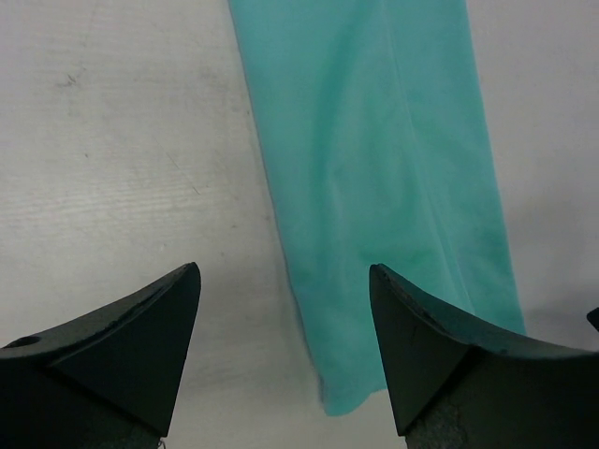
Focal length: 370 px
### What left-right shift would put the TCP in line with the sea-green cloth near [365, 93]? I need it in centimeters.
5 cm right

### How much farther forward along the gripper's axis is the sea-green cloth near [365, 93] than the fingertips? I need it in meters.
roughly 0.18 m

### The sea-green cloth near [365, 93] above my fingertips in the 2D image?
yes

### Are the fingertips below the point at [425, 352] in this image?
no

